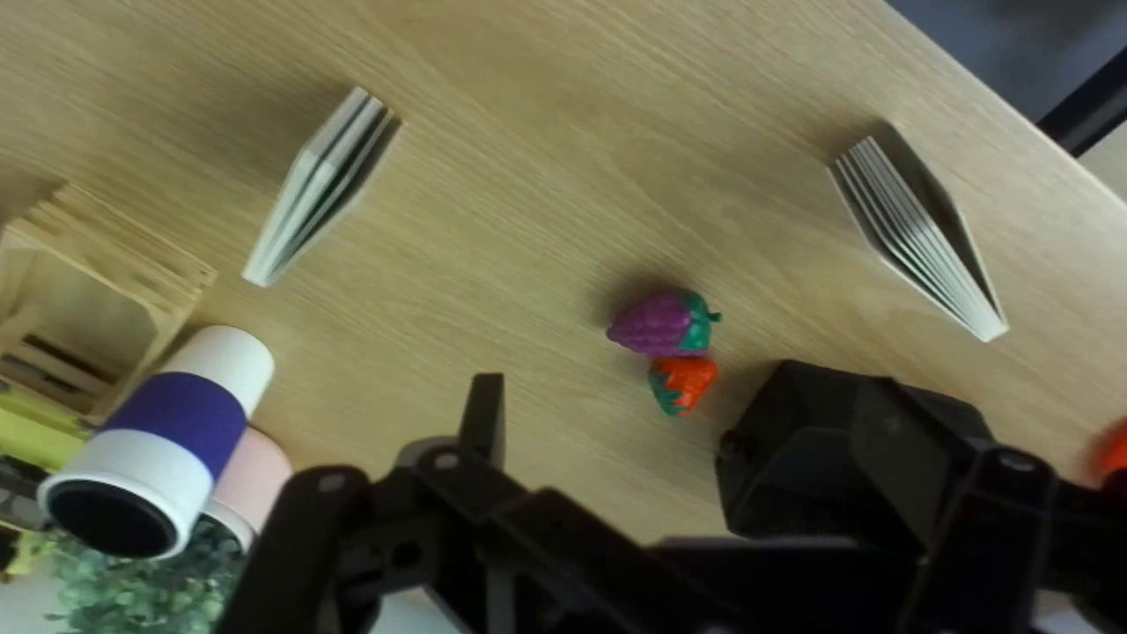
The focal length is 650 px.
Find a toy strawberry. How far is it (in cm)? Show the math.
Position in the image: (682, 377)
Opposite edges: (651, 386), (708, 386)
Apparent size = 708 − 651 = 57 px
Physical size ≈ 4.3 cm
Depth = focal length × physical size ÷ apparent size = 650 × 4.3 ÷ 57 = 49.0 cm
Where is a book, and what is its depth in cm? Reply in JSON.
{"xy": [342, 152], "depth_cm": 33.1}
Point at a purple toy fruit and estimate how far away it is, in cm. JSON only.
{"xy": [663, 328], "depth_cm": 43.7}
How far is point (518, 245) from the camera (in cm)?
45.1
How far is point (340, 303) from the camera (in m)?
0.50
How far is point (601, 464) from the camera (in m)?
0.59
